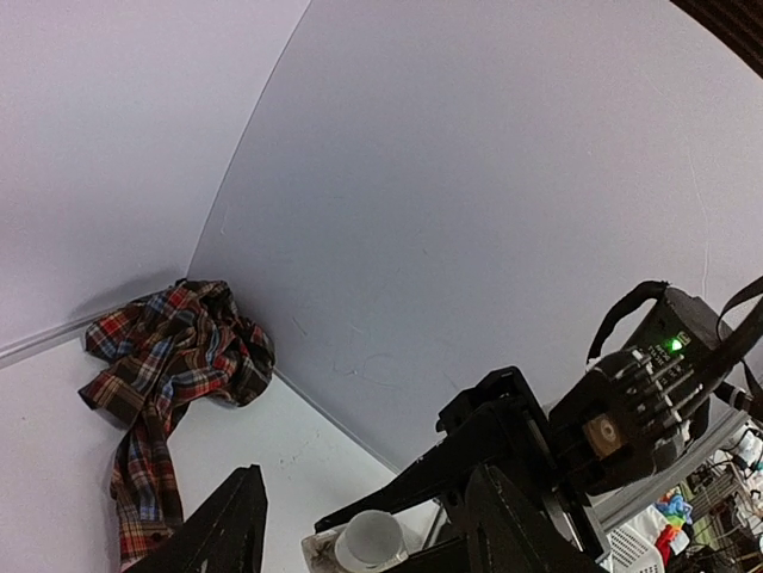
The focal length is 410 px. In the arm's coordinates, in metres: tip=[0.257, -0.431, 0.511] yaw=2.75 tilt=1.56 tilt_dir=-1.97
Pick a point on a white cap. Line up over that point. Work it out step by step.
White cap: pixel (367, 541)
Spot straight below the gripper: below the image
Error right in the image ≈ 0.019 m
Error up in the image ≈ 0.004 m
Image right, in the arm's axes = (cos(yaw), sin(yaw)) = (cos(2.75), sin(2.75)) = (-0.924, 0.382)
Image up, in the arm's axes = (-sin(yaw), cos(yaw)) = (-0.382, -0.924)
Move = error right × image right + error up × image up = 0.019 × (-0.924, 0.382) + 0.004 × (-0.382, -0.924) = (-0.019, 0.004) m
Goal = tip + move = (0.257, -0.431) + (-0.019, 0.004) = (0.238, -0.427) m
Distance to move = √((-0.019)² + 0.004²) = 0.019 m
Lined up to begin with (within 0.02 m)? 0.019 < 0.02, so yes
